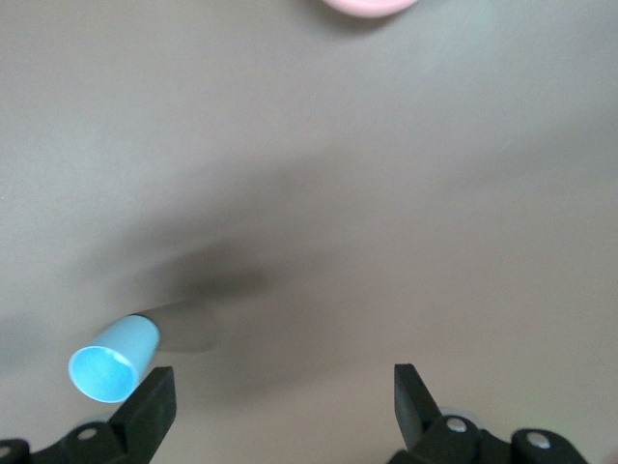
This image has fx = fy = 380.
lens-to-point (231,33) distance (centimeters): 36.5
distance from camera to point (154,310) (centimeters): 47.7
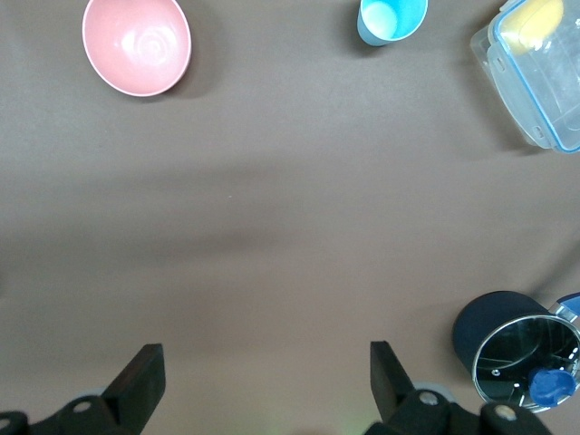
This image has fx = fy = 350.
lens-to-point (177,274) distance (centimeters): 57.4
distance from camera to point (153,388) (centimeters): 13.8
